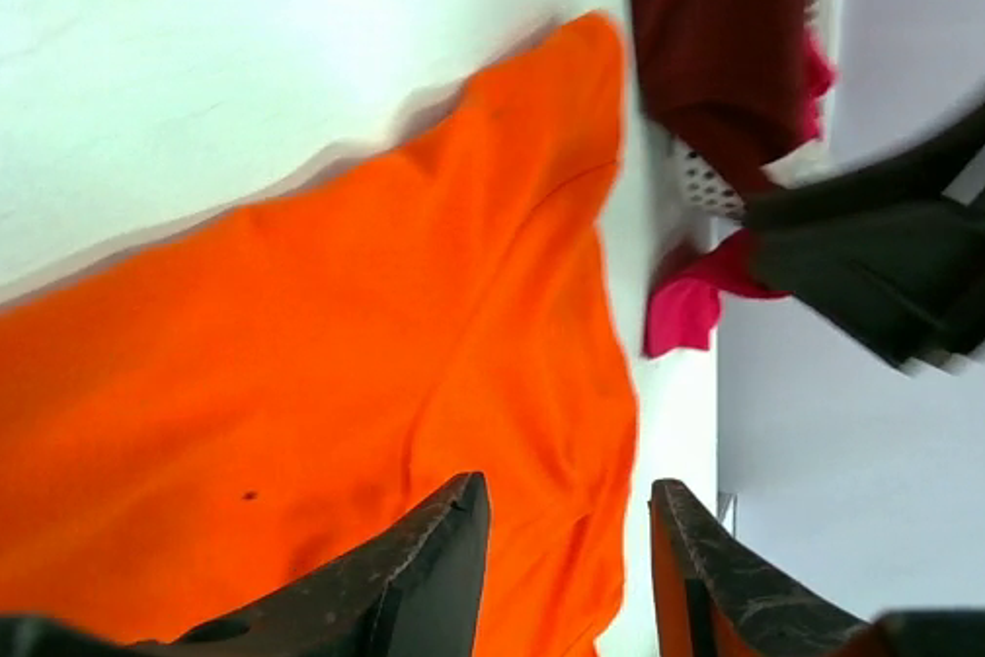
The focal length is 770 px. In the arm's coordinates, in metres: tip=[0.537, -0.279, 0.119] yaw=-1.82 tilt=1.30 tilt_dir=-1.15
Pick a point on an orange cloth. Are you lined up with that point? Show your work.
Orange cloth: pixel (233, 404)
Spot straight below the gripper: (227, 449)
Gap right in the picture ~ 0.002 m
Gap up in the picture ~ 0.010 m
Picture right, in the arm's axes = (cos(yaw), sin(yaw)) = (cos(-1.82), sin(-1.82)) = (-0.247, -0.969)
Picture up, in the arm's axes = (-sin(yaw), cos(yaw)) = (0.969, -0.247)
Move = gap right * picture right + gap up * picture up = 0.002 * (-0.247, -0.969) + 0.010 * (0.969, -0.247) = (0.009, -0.004) m
Goal = tip + move = (0.537, -0.279) + (0.009, -0.004) = (0.546, -0.283) m
Length of the move = sqrt(0.009**2 + (-0.004)**2) = 0.010 m
Lined up (within 0.02 m)? 0.010 < 0.02, so yes
